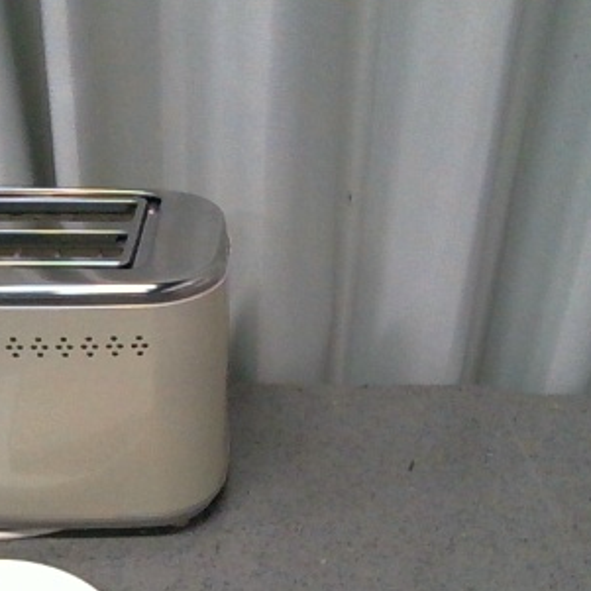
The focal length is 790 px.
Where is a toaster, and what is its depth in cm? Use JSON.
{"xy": [16, 346], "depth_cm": 41.9}
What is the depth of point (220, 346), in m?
0.46
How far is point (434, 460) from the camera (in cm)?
56.8
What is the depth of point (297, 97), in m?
0.56
